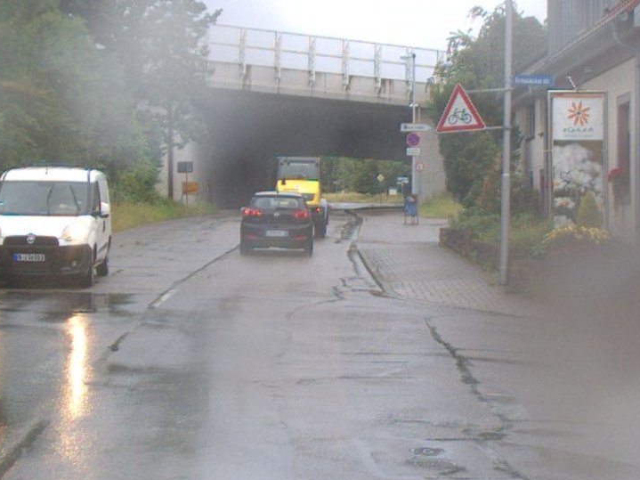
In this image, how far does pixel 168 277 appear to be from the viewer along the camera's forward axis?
2395 centimetres

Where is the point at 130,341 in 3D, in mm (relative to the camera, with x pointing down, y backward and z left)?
(935, -13853, 1829)

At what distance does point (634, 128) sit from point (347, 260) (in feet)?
27.5

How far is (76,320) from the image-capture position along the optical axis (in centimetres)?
2174

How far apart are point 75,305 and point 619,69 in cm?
1073

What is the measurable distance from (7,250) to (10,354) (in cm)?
148

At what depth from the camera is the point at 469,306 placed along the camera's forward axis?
1988 cm

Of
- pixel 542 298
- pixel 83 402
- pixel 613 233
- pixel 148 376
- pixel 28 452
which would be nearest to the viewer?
pixel 28 452

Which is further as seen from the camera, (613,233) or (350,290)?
(613,233)

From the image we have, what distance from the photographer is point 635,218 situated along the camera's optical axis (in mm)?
24688

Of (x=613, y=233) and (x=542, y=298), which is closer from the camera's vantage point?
(x=542, y=298)

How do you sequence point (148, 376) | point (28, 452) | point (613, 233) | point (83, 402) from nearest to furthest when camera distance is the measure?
point (28, 452)
point (83, 402)
point (148, 376)
point (613, 233)

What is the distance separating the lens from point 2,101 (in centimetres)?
4078

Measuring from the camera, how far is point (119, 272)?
24.8m

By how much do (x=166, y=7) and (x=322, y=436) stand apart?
68.5 metres

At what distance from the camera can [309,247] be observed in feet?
109

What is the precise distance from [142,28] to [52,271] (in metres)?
54.4

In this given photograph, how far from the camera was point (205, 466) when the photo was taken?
788 centimetres

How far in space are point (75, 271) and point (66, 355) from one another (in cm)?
122

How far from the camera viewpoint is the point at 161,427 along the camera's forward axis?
9100 millimetres

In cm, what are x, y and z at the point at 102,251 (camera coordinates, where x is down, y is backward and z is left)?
(18, -2328, 353)

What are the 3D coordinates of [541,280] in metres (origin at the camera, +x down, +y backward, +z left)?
(0.56, -21.56, -3.30)
